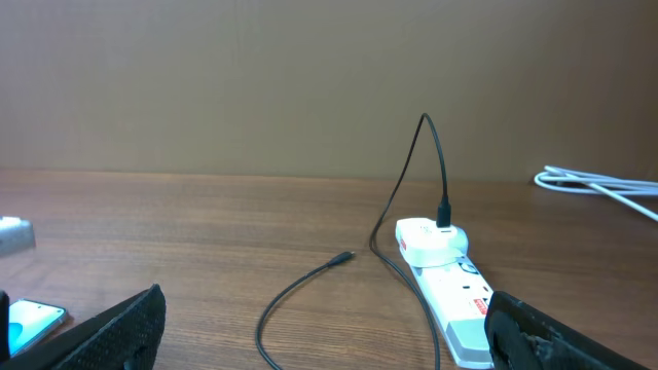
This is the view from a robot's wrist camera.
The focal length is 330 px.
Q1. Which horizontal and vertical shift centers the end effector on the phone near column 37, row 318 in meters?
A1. left: 0.287; down: 0.186

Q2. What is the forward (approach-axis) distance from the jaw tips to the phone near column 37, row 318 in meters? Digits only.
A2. 0.169

